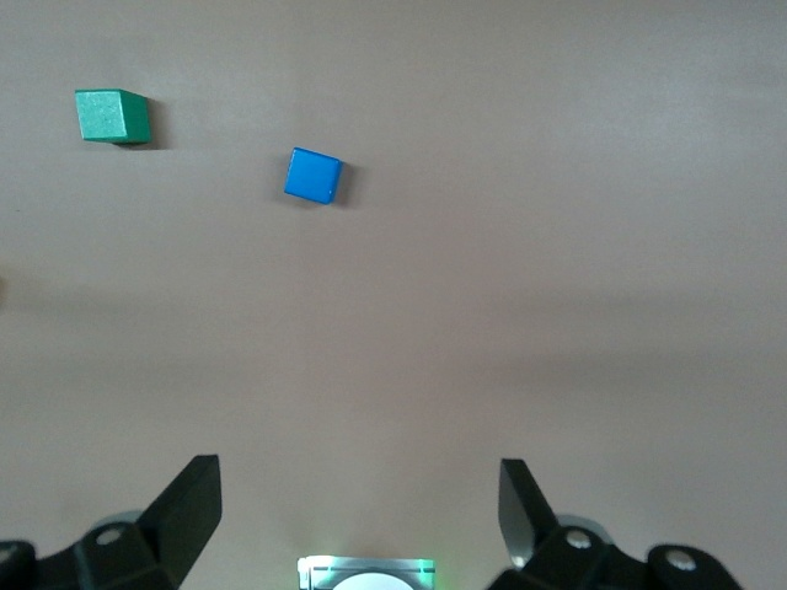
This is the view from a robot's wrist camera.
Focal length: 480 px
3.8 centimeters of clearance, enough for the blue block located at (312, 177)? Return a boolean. false
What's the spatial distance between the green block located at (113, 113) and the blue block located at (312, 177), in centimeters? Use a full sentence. The distance from the green block located at (113, 113) to the blue block located at (312, 177) is 21.8 centimeters.
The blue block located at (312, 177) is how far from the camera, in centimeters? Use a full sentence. From the lens, the blue block located at (312, 177) is about 50.6 centimeters away.
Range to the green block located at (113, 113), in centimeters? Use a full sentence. The green block located at (113, 113) lies at roughly 49.5 centimeters from the camera.
